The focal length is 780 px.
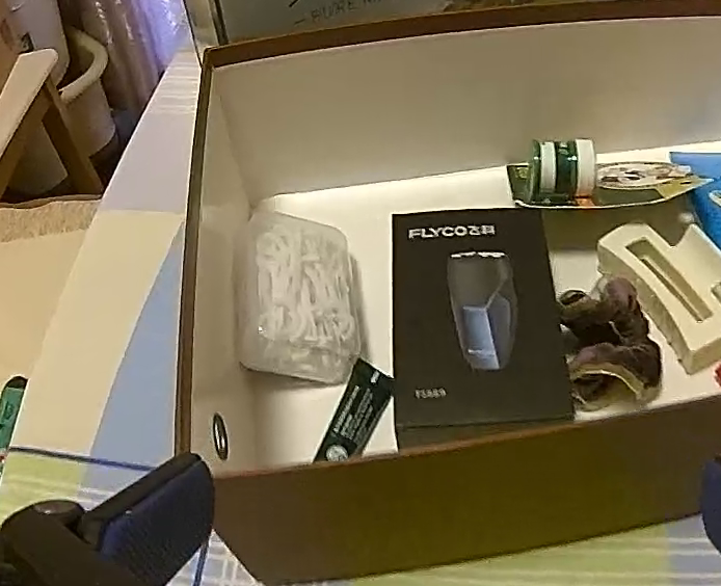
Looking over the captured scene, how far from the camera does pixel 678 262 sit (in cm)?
38.2

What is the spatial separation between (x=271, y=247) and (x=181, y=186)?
0.13m

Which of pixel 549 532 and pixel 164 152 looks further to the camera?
pixel 164 152

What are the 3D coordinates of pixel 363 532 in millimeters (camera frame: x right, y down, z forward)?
(0, 91, 288)

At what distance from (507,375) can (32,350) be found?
0.61 meters

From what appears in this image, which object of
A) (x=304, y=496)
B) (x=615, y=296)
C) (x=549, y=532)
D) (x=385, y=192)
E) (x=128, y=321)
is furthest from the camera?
(x=385, y=192)

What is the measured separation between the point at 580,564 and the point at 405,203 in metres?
0.23

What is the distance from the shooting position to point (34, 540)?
87 mm

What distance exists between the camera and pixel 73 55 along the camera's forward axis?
154.4 cm

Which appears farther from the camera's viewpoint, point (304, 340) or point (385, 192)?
point (385, 192)

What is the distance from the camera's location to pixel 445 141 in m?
0.45

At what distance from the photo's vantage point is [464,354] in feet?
1.13

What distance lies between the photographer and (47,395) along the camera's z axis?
16.22 inches

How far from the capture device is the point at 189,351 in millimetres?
284

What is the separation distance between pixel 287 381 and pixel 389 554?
4.57 inches

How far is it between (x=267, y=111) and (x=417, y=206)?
10.6cm

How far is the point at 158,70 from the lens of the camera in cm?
162.8

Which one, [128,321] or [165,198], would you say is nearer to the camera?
[128,321]

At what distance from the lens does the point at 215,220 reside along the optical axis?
366mm

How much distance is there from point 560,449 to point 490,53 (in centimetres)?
24.3

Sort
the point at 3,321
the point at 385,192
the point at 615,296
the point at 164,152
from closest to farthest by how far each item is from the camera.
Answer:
the point at 615,296 < the point at 385,192 < the point at 164,152 < the point at 3,321

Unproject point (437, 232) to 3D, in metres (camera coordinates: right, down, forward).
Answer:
(0.039, -0.031, 0.389)

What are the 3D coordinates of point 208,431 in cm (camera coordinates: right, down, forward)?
(-5.8, 5.2, 28.9)
